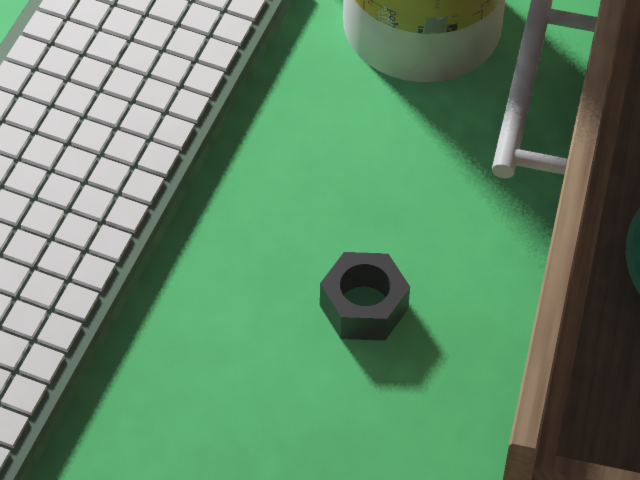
### Compute the depth of the nut @ column 370, row 276 in camera coordinates. (in inches) Number only.
40.1

### How far off is pixel column 635, row 175 from whoever took this picture in inches? Number only.
41.2

### distance from camera to pixel column 231, row 80 in inches? Number only.
42.7

### what depth is pixel column 7, row 135 at
(in inches) Number only.
41.7

### Along the viewing direction, how far away is pixel column 45, row 179 in inches? Number only.
41.2

### How far is the nut @ column 370, row 276 from pixel column 47, row 310 in inches? Number only.
6.3

### From the viewpoint of this shot, is pixel column 552, row 227 under 20 inches away?
no

